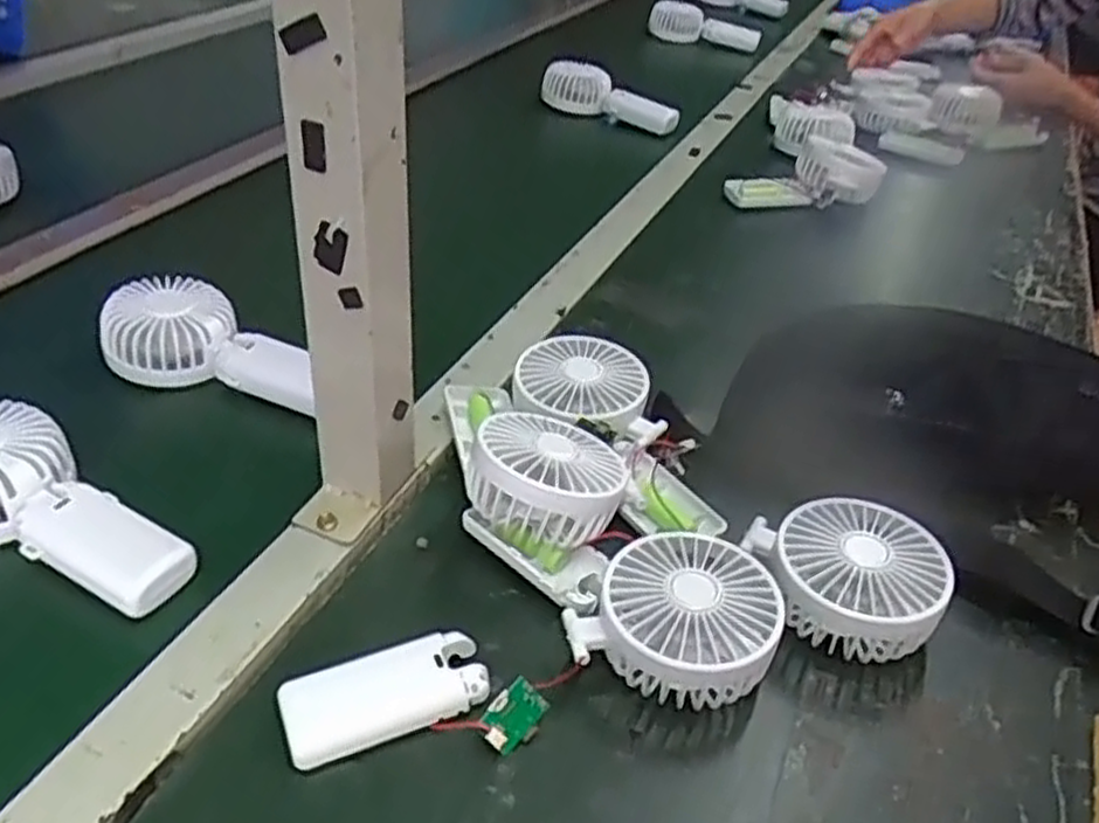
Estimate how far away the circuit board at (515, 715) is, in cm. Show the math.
Endpoints: (487, 742), (539, 691)
Real size ≈ 3.4 cm
Size in the image = sqrt((539 - 487)^2 + (742 - 691)^2) = 73 px
Focal length ≈ 890 px
Depth = focal length * real size / size in the image = 890 * 3.4 / 73 = 41.5 cm
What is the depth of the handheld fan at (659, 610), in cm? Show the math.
Endpoints: (562, 621), (785, 621)
Real size ≈ 11.2 cm
Size in the image = 785 - 562 = 223 px
Depth = focal length * real size / size in the image = 890 * 11.2 / 223 = 44.7 cm
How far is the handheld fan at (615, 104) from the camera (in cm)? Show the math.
Endpoints: (541, 79), (679, 113)
Real size ≈ 18.4 cm
Size in the image = sqrt((679 - 541)^2 + (113 - 79)^2) = 142 px
Depth = focal length * real size / size in the image = 890 * 18.4 / 142 = 115.3 cm
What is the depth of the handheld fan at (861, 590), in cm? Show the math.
Endpoints: (741, 547), (945, 548)
Real size ≈ 10.8 cm
Size in the image = sqrt((945 - 741)^2 + (548 - 547)^2) = 204 px
Depth = focal length * real size / size in the image = 890 * 10.8 / 204 = 47.1 cm
